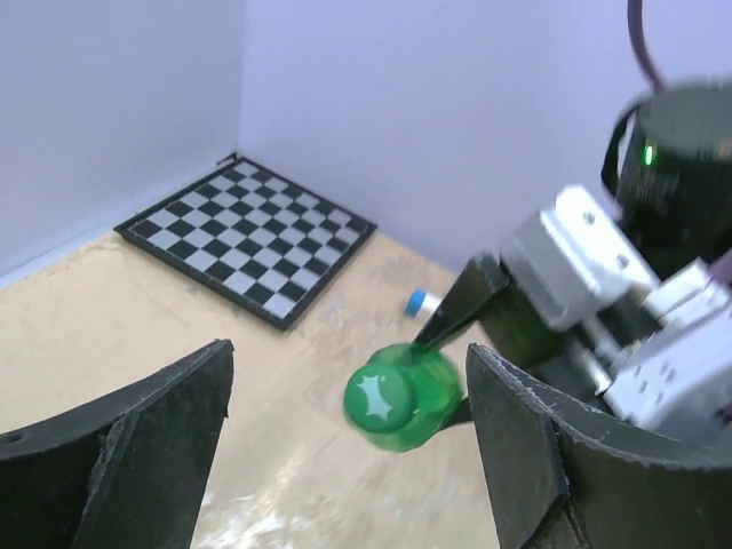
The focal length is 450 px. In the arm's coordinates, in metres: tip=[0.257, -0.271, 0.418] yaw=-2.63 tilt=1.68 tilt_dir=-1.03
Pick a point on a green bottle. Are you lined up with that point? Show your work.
Green bottle: pixel (400, 397)
Spot straight below the gripper: below the image
Offset right in the image: about 0.032 m
Offset up in the image: about 0.012 m
Image right, in the arm's axes = (cos(yaw), sin(yaw)) = (cos(-2.63), sin(-2.63)) = (-0.872, -0.490)
Image up, in the arm's axes = (-sin(yaw), cos(yaw)) = (0.490, -0.872)
Move = offset right * image right + offset up * image up = 0.032 * (-0.872, -0.490) + 0.012 * (0.490, -0.872) = (-0.022, -0.026) m
Goal = tip + move = (0.257, -0.271) + (-0.022, -0.026) = (0.235, -0.297) m
Length of the move = sqrt((-0.022)^2 + (-0.026)^2) = 0.034 m
Lined up (within 0.02 m)? 0.034 >= 0.02, so no
